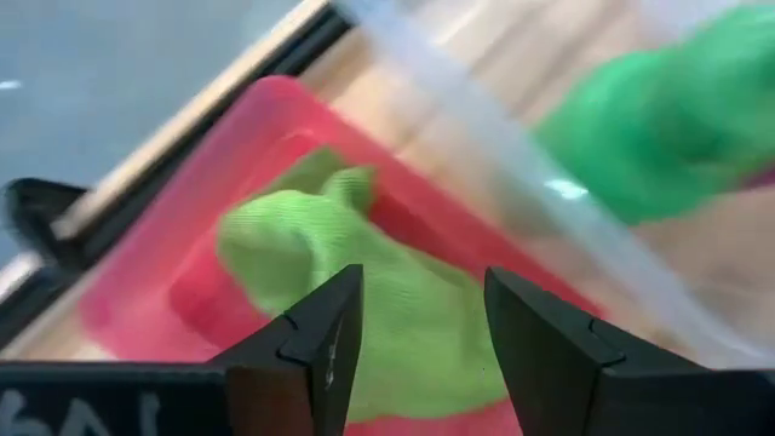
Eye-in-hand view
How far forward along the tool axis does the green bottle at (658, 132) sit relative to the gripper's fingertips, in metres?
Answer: That'd be 0.034 metres.
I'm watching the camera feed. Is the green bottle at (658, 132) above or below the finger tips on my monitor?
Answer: In the picture, the green bottle at (658, 132) is above the finger tips.
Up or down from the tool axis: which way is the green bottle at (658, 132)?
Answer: Move up.
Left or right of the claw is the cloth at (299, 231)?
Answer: The cloth at (299, 231)? left.
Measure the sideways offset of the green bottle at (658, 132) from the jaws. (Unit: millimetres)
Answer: Roughly 78 millimetres to the right.
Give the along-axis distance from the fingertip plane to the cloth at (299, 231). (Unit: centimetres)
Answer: 7.7 centimetres or so.
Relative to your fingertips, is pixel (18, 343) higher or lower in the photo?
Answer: Pixel (18, 343) is lower in the photo.
